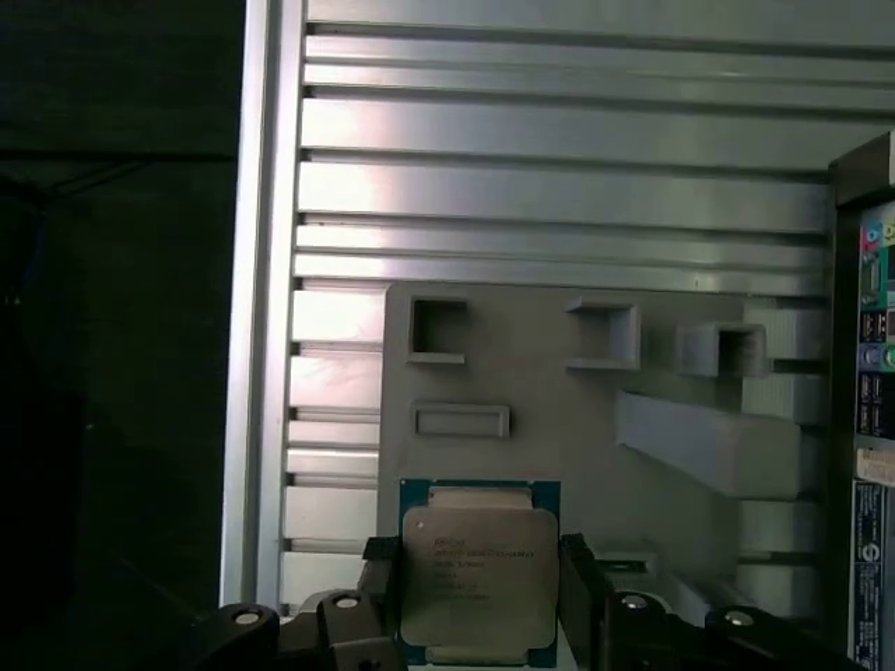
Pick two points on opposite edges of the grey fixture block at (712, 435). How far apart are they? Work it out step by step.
Actual size ~ 2.8 cm
Endpoints: (704, 482), (717, 410)
Apparent size = sqrt((717 - 704)**2 + (482 - 410)**2) = 73 px
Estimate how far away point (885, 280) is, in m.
0.31
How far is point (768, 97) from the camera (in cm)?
34.5
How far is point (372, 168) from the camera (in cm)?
34.2
